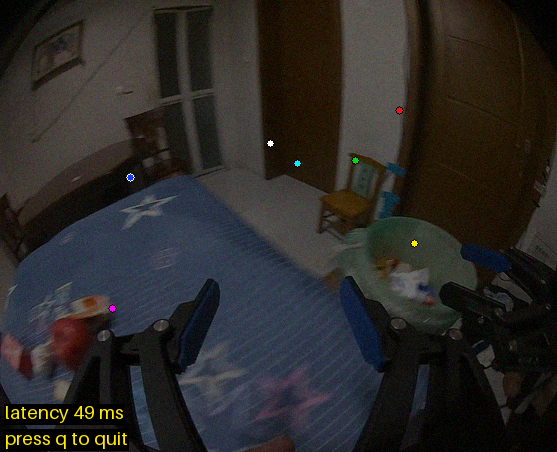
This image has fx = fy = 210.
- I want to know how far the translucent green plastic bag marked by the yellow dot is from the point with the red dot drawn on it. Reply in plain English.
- ~106 centimetres
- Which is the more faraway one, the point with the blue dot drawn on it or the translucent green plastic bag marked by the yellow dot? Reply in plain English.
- It's the point with the blue dot drawn on it.
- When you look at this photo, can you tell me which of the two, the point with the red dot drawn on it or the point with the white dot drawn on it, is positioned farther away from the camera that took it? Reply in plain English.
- That's the point with the white dot drawn on it.
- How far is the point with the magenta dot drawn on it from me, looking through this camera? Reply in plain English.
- 25 centimetres or so.
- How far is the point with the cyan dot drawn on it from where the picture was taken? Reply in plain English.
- That's 224 centimetres.
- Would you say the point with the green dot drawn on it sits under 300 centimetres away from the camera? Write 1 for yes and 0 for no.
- 1
